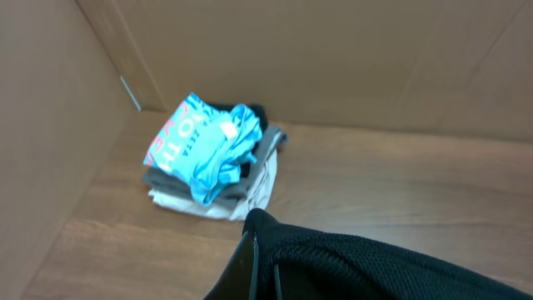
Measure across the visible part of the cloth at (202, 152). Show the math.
Actual size: about 20.7 cm
Edges: (182, 180), (237, 105)
Apparent size = sqrt((237 - 182)^2 + (180 - 105)^2) = 93 px
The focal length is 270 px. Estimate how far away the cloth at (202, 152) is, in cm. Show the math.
Depth = focal length * actual size / apparent size = 270 * 20.7 / 93 = 60.1 cm
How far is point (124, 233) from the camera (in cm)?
63.5
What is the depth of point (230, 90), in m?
0.754
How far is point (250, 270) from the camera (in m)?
0.066
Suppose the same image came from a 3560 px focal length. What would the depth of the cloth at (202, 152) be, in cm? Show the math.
Depth = focal length * actual size / apparent size = 3560 * 20.7 / 93 = 792.4 cm
